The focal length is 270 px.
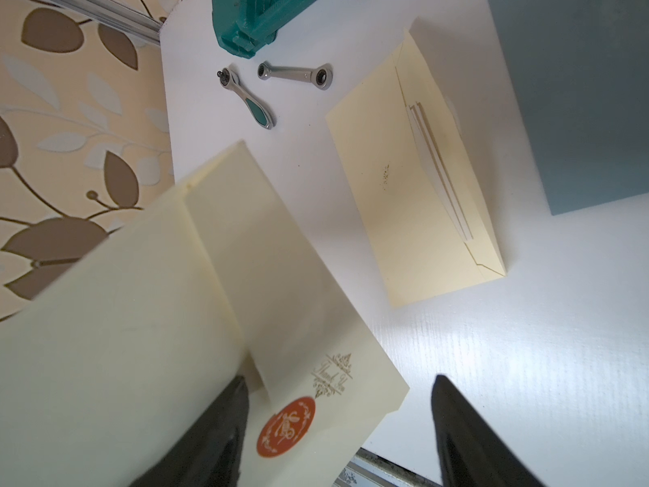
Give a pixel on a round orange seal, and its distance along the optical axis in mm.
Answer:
(286, 429), 112 mm

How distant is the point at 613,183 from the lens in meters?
0.169

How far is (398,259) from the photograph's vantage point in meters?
0.273

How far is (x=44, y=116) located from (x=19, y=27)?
14.3cm

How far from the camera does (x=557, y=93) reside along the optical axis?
184mm

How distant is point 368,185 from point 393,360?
0.175m

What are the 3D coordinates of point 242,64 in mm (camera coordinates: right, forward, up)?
(-125, 422, 257)

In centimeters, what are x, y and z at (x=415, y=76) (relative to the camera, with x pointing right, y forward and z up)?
(8.5, 25.0, 14.6)

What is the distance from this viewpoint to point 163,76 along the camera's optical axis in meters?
0.677

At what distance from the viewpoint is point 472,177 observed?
0.224 metres

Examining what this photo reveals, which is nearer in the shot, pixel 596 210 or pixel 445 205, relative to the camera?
pixel 596 210

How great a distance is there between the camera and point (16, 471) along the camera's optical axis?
7.0 centimetres

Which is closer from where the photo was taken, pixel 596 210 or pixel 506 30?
pixel 596 210

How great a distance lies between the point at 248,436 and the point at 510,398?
0.729 ft

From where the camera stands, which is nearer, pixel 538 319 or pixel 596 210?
pixel 596 210

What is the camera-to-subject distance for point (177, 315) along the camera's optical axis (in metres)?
0.086

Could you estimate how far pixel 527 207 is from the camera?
0.659 feet

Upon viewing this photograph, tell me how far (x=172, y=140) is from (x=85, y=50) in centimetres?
21.7
